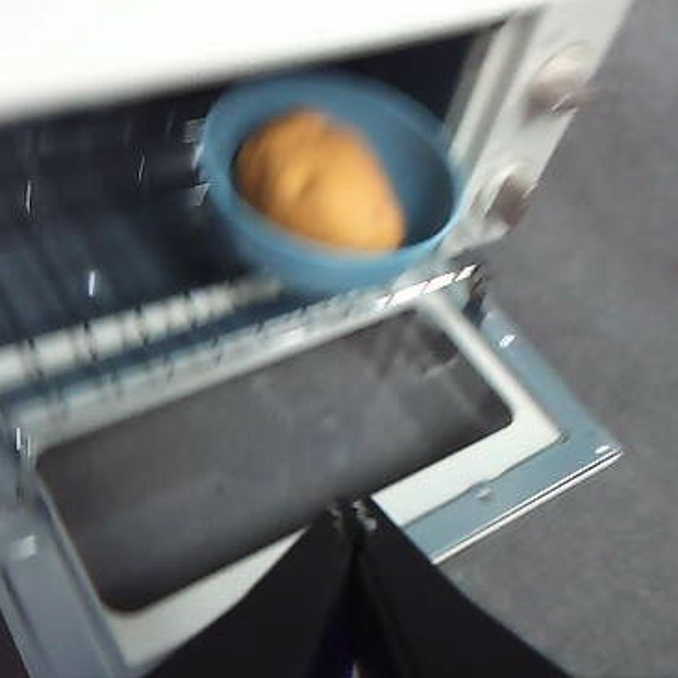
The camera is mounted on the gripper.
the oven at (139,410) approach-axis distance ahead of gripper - 29.4 cm
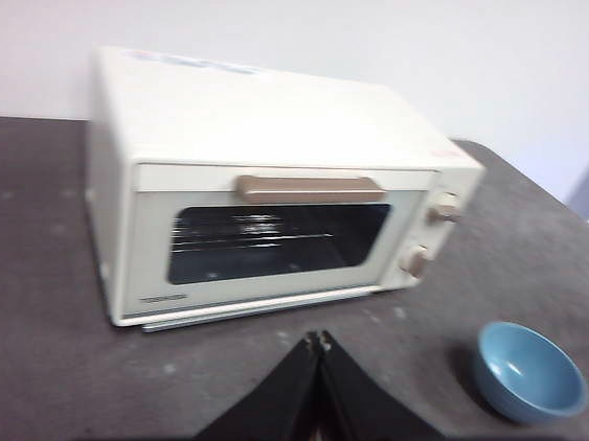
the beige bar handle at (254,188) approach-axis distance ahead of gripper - 25.5 cm
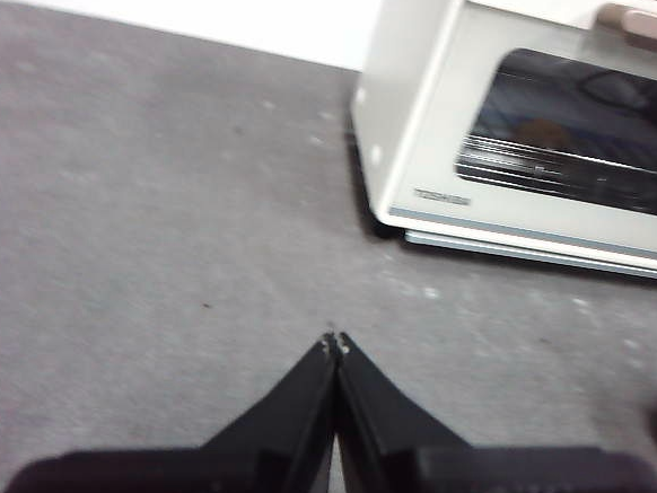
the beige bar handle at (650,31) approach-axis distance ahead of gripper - 17.9 cm
